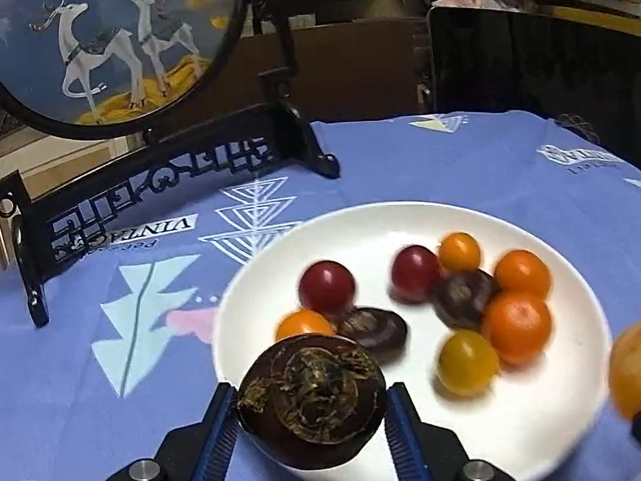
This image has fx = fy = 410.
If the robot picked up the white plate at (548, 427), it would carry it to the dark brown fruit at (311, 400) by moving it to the left in the frame.
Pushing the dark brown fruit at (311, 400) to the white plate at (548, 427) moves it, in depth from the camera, farther
